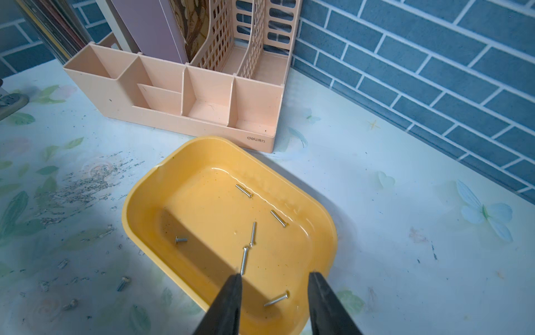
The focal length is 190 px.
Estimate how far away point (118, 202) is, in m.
0.289
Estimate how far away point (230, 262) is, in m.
0.266
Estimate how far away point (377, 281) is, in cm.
28.1
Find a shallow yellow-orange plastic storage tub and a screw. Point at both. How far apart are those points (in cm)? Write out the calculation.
Shallow yellow-orange plastic storage tub: at (186, 200), depth ≈ 30.2 cm
Screw: at (287, 294), depth ≈ 25.4 cm
Difference across the image ≈ 19.2 cm
Depth difference = 30.2 - 25.4 = 4.8 cm
Distance = √(difference across the image² + depth difference²) = √(19.2² + 4.8²) = 19.8 cm
